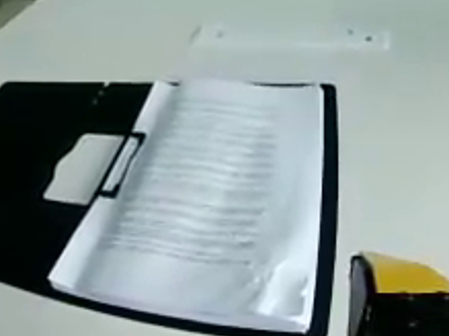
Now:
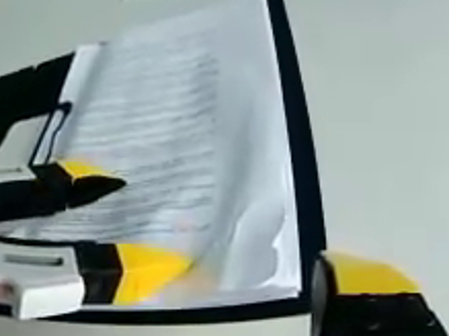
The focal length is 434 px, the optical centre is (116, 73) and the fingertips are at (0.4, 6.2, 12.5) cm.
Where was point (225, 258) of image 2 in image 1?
[262, 292]
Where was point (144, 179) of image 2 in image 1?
[203, 216]
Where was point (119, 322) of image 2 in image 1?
[167, 325]
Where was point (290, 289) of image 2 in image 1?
[304, 327]
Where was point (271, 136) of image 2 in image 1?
[309, 208]
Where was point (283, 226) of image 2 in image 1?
[309, 280]
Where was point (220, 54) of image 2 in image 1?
[280, 130]
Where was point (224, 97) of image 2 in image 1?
[277, 168]
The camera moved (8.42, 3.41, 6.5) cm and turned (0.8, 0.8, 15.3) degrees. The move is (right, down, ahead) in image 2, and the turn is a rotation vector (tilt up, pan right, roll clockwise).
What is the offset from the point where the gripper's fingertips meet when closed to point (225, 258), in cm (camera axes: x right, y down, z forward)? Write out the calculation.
In image 1: (262, 292)
Lens distortion: too large to triangulate
Depth ~ 20.6 cm
Right of the camera ~ 5.7 cm
Down from the camera ~ 9.7 cm
Offset = (right, down, depth) - fingertips = (5.7, 9.7, 20.6) - (0.4, 6.2, 12.5) = (5.3, 3.5, 8.1) cm
Between the fingers? no
